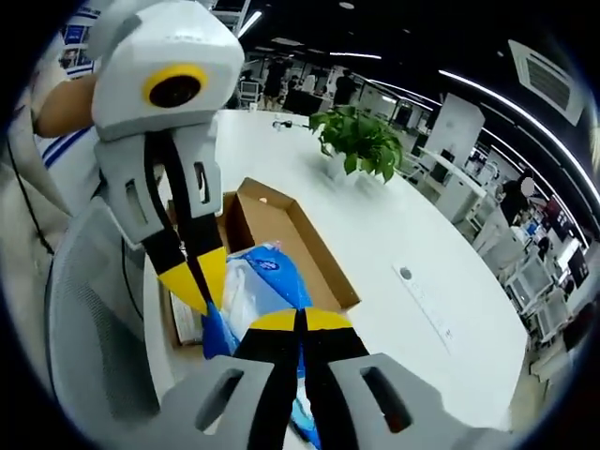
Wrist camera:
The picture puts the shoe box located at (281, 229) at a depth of 0.423 meters.
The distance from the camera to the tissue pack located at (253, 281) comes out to 0.147 meters.
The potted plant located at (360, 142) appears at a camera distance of 0.592 meters.
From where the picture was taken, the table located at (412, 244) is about 0.573 meters away.
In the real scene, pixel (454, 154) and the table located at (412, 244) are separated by 5.200 meters, point to point.
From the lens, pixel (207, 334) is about 0.116 meters away.
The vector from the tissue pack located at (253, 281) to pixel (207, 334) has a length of 0.057 meters.
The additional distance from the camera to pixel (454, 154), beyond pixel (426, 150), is 0.963 meters.
